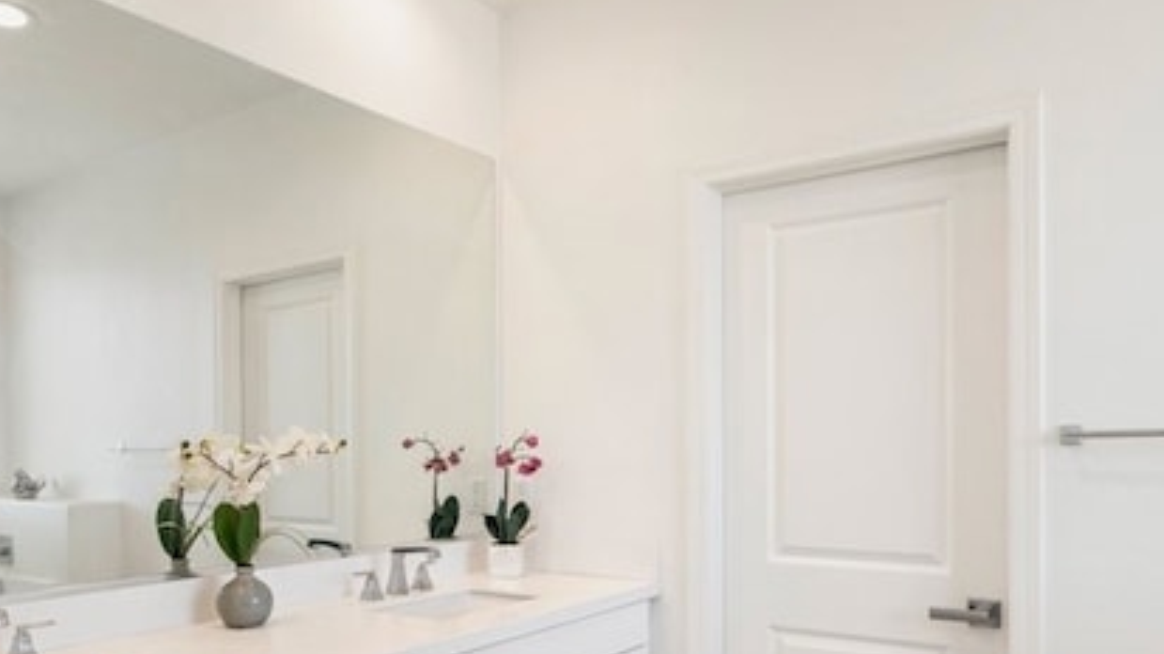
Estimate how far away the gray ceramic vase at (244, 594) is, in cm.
202.0
